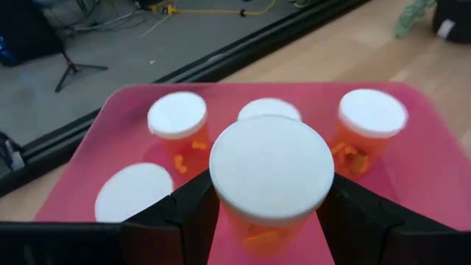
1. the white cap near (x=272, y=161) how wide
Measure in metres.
0.043 m
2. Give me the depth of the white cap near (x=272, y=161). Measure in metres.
0.085 m
